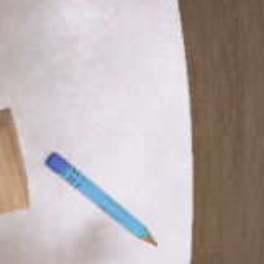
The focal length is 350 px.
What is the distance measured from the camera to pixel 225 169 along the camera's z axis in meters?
0.713

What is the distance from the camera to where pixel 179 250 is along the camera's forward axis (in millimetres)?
225

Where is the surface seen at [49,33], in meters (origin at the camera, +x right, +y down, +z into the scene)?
(-0.038, -0.049, 0.166)

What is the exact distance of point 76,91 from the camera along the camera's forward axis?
178 millimetres

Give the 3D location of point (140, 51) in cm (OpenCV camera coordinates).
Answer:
(0.5, -4.1, 18.3)

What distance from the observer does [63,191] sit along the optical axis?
0.621 ft

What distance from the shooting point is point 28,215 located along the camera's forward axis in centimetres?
18.7

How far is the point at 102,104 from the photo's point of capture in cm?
18.4

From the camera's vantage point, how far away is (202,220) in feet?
2.806

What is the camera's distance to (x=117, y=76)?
0.182 m

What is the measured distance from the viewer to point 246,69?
0.579 m
